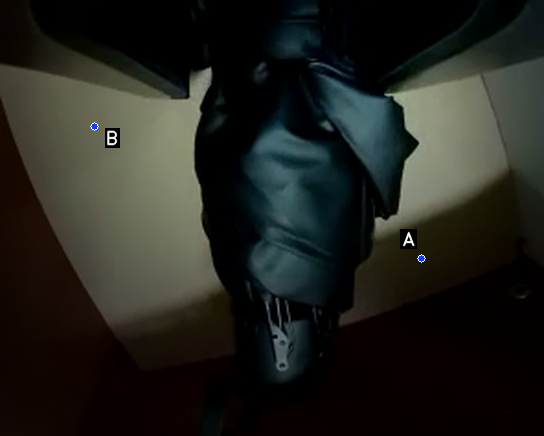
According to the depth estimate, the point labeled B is 147 mm from the camera.
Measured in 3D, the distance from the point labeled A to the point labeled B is 198 mm.
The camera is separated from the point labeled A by 130 mm.
